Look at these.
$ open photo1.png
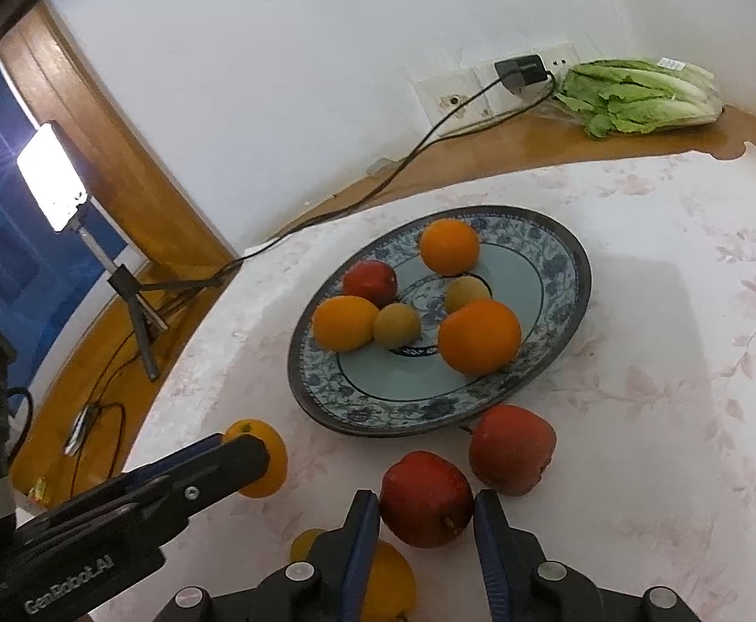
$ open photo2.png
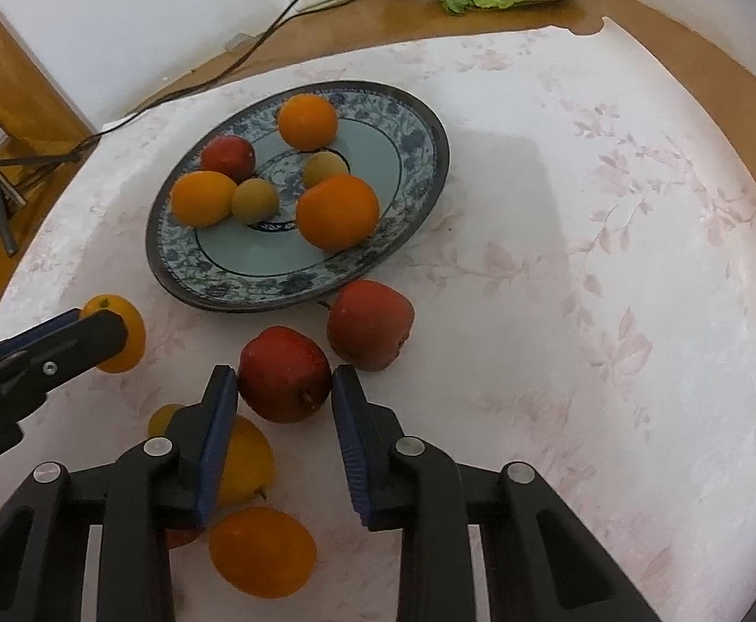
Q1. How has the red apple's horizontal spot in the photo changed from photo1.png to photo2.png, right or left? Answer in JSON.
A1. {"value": "left"}

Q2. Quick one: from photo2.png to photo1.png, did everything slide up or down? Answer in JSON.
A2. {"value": "down"}

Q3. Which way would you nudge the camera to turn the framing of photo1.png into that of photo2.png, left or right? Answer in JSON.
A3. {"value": "right"}

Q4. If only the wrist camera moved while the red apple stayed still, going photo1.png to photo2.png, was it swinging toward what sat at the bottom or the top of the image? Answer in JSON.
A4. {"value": "the bottom"}

